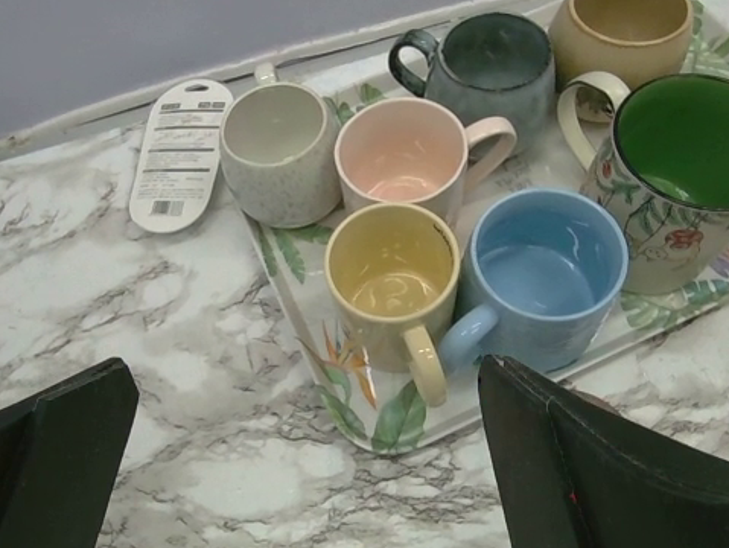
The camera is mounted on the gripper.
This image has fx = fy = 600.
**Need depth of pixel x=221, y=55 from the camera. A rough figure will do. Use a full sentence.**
Pixel x=221, y=55 sits 0.58 meters from the camera.

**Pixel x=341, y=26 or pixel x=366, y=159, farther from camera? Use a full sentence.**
Out of pixel x=341, y=26 and pixel x=366, y=159, the one further from the camera is pixel x=341, y=26.

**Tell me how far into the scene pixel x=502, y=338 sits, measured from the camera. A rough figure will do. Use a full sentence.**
Relative to the camera, pixel x=502, y=338 sits at a depth of 0.38 meters.

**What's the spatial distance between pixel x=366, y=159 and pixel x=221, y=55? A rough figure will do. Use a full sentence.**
The segment joining pixel x=366, y=159 and pixel x=221, y=55 has a length of 0.24 meters.

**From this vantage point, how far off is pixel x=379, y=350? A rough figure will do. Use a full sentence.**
The depth of pixel x=379, y=350 is 0.38 meters.

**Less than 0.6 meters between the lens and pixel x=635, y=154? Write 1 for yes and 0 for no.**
1

